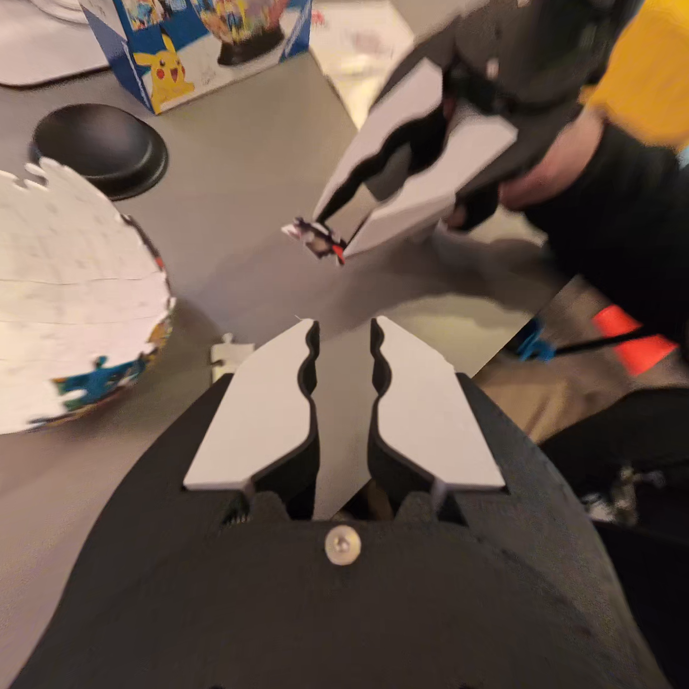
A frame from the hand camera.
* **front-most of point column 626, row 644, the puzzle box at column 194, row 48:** point column 626, row 644
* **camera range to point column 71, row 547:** 152 mm
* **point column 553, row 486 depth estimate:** 62 mm
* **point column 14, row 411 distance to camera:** 143 mm
